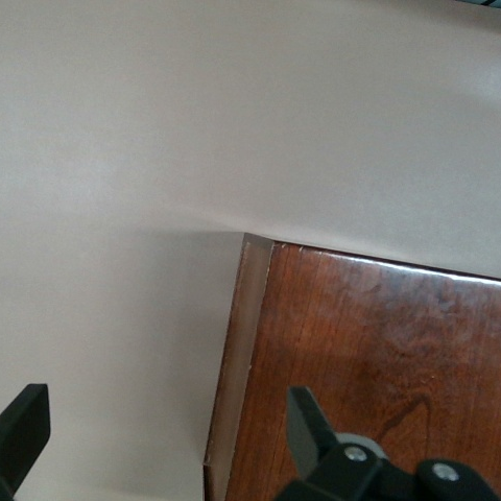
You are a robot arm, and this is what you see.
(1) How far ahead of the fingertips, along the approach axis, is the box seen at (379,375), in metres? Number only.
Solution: 0.189
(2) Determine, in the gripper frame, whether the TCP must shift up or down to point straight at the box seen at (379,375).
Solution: down
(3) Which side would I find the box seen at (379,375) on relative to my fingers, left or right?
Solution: right
